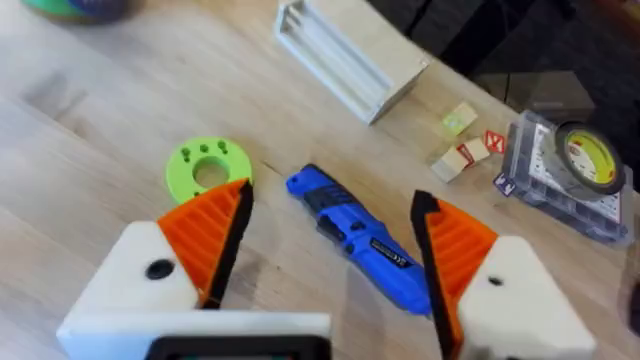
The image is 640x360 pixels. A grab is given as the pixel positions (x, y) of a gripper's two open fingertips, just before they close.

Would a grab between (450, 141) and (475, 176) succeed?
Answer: Yes

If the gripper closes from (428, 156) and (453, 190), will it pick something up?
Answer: No

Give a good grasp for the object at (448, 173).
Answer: [[455, 142], [476, 173]]

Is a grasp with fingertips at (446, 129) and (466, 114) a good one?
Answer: Yes

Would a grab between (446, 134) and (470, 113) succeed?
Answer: Yes

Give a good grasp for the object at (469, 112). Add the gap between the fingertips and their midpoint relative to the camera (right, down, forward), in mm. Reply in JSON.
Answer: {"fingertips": [[448, 109], [468, 131]], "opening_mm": 42, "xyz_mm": [194, -79, 530]}

